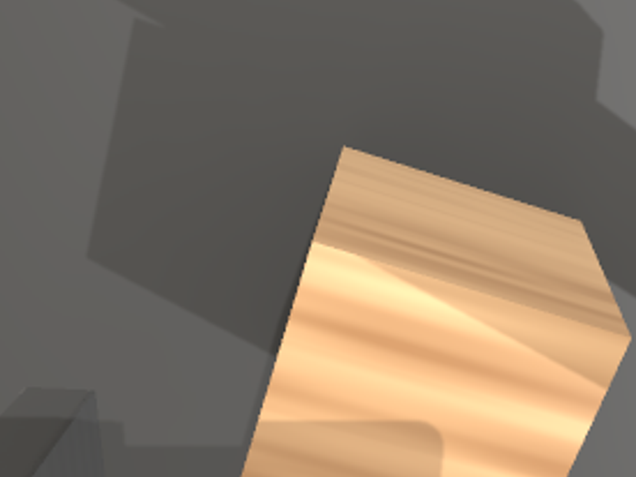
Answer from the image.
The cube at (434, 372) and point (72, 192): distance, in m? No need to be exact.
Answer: about 0.07 metres
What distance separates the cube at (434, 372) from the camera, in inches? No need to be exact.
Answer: about 4 inches
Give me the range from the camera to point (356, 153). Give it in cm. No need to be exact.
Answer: about 14 centimetres
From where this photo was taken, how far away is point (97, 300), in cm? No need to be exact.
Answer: about 16 centimetres
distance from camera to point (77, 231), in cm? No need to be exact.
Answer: about 15 centimetres
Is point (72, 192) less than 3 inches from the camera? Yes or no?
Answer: no
